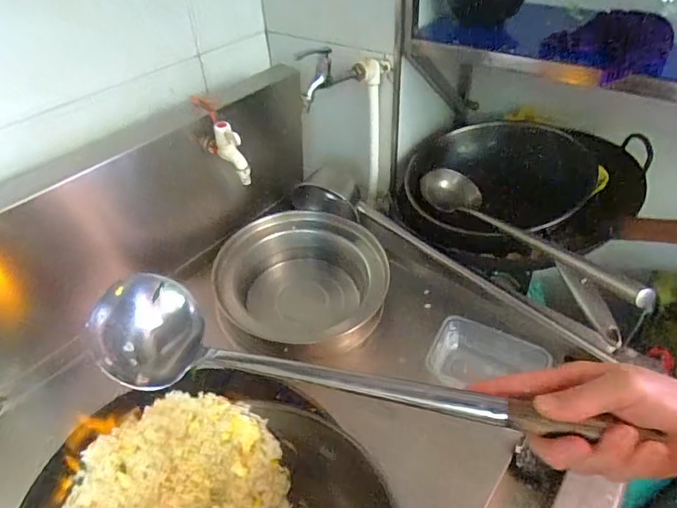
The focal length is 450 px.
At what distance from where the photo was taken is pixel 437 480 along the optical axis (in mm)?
614

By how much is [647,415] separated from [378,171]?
681 millimetres

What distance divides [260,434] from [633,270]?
770mm

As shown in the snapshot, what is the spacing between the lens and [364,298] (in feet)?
2.744

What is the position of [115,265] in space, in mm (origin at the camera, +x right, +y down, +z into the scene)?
(-441, 23, 900)

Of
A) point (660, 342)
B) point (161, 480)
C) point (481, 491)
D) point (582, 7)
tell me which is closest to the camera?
point (161, 480)

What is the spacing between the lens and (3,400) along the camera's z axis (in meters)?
0.653

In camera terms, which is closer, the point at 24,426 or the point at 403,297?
the point at 24,426

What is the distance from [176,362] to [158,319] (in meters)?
0.044

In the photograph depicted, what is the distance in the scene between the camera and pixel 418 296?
0.821 meters

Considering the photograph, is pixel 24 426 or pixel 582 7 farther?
pixel 582 7

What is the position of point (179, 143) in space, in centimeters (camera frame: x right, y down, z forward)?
(-28.4, -19.8, 81.1)

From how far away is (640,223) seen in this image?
2.113 feet

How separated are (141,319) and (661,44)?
80.7 centimetres

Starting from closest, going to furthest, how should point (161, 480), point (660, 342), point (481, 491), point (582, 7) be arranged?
point (161, 480)
point (481, 491)
point (582, 7)
point (660, 342)

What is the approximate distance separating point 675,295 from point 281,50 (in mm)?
916

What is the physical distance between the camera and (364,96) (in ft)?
2.668

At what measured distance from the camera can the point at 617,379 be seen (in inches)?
12.12

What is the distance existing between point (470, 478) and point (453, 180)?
534mm

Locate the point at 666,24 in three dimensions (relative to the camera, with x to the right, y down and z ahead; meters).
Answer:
(0.474, -0.332, 0.658)

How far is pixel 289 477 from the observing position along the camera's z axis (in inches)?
20.37

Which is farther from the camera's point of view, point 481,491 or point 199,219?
point 199,219

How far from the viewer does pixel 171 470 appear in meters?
0.495
